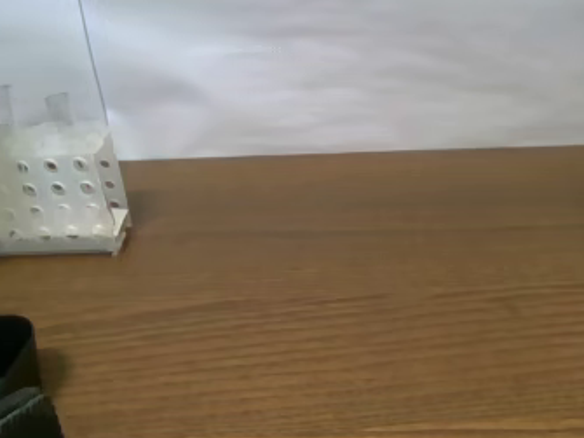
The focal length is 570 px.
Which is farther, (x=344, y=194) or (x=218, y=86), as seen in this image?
(x=218, y=86)

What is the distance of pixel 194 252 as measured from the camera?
0.472 metres

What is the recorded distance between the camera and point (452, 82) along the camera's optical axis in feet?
1.948

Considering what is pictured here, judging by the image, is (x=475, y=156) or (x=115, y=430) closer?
(x=115, y=430)

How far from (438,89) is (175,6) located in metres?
0.276

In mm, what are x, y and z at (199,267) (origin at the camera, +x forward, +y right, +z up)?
(451, -71, -39)

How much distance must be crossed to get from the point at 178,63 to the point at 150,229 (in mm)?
185

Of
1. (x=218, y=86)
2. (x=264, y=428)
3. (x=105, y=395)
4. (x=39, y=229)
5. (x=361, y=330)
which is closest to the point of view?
(x=264, y=428)

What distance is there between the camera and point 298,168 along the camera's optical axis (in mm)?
600

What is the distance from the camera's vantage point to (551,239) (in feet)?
1.494

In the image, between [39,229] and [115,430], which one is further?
[39,229]

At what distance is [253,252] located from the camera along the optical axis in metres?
0.467

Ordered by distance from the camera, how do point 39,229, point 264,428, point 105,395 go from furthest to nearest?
point 39,229 → point 105,395 → point 264,428

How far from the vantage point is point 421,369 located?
33.6 cm

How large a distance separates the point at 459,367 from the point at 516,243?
0.160 meters

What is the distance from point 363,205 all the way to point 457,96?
0.178 m

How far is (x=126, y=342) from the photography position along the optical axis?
14.77 inches

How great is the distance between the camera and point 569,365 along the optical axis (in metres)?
0.330

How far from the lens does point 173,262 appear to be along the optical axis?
18.04 inches

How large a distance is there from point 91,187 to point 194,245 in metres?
0.091

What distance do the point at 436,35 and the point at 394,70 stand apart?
0.174 feet

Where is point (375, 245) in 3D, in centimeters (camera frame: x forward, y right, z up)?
(46.4, 6.9, -2.2)

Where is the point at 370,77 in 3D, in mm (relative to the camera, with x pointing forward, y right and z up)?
(594, 82, 146)
